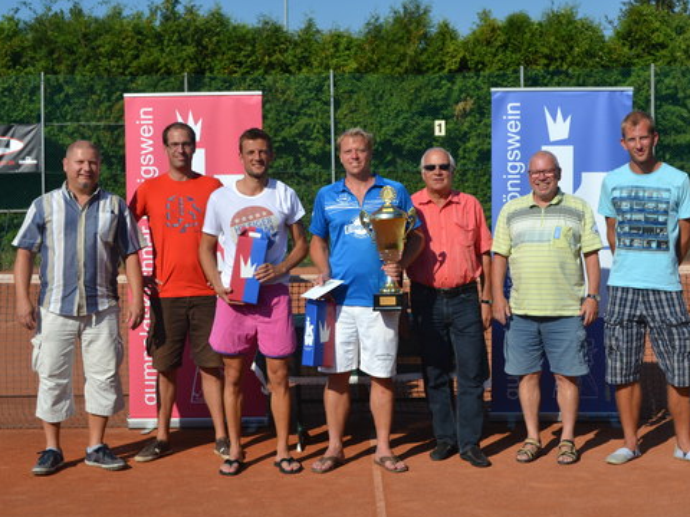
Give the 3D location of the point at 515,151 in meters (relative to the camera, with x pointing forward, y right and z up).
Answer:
(7.09, 1.18, 0.74)

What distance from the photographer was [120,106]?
1881cm

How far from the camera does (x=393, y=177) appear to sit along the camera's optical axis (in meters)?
18.8

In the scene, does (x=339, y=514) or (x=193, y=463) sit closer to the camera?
(x=339, y=514)

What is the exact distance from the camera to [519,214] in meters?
6.24

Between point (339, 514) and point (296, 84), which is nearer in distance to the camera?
point (339, 514)

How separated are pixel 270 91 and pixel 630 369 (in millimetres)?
13704

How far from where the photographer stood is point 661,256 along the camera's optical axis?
5941 millimetres

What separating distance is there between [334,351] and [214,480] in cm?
100

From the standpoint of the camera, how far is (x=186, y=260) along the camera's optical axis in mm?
6277

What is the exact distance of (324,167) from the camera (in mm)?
18578

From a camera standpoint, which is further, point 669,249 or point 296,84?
point 296,84

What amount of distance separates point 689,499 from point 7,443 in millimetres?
4304

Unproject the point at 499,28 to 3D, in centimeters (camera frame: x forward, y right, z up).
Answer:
(2041, 308, 460)

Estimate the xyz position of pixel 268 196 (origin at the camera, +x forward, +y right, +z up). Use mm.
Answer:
(5977, -447, 364)

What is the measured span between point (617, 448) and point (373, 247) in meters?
2.08

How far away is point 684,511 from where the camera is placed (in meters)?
5.09

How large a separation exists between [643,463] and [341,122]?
13187 millimetres

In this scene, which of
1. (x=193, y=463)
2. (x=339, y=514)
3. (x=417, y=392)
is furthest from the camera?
(x=417, y=392)

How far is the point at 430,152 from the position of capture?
20.2ft

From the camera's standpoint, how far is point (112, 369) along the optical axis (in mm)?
6135

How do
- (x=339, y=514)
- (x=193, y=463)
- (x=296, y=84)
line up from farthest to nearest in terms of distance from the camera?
1. (x=296, y=84)
2. (x=193, y=463)
3. (x=339, y=514)

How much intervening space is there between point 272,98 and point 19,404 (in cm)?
1149
